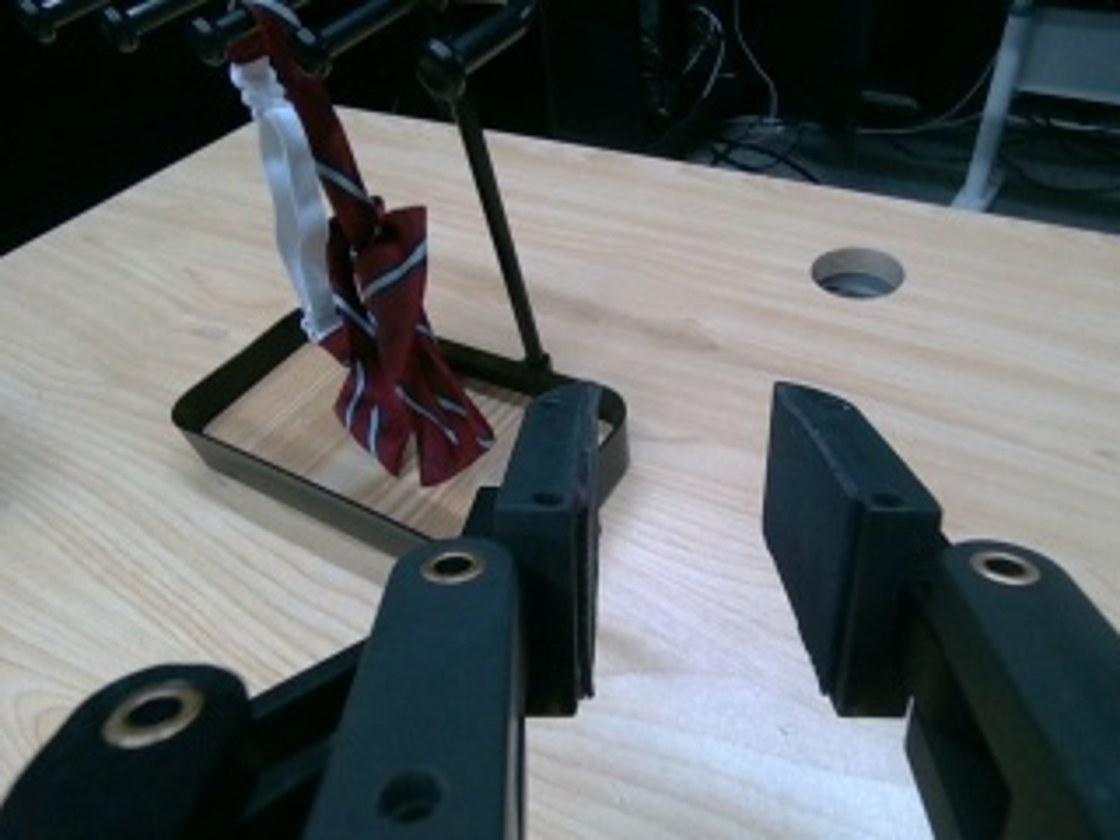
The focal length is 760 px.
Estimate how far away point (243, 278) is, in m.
0.482
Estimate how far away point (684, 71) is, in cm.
186.6
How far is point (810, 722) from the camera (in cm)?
24.7
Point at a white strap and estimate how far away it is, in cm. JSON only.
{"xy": [292, 169], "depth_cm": 26.6}
